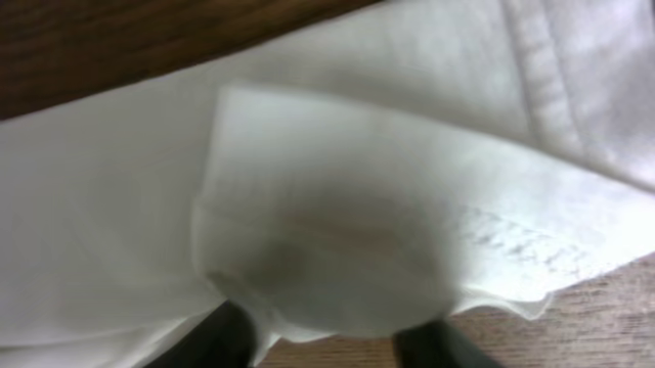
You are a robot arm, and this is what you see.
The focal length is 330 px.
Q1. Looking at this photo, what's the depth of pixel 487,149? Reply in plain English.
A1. Its depth is about 83 mm.

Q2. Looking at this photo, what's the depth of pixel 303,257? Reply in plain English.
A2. Its depth is about 102 mm.

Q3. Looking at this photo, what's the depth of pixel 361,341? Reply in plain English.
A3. Its depth is about 109 mm.

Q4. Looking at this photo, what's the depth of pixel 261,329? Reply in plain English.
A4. Its depth is about 113 mm.

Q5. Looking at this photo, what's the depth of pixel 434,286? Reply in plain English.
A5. Its depth is about 97 mm.

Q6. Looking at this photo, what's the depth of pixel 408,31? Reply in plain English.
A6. Its depth is about 80 mm.

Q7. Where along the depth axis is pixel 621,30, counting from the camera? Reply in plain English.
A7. 72 mm, roughly.

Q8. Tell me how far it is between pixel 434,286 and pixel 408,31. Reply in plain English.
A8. Somewhere around 70 mm.

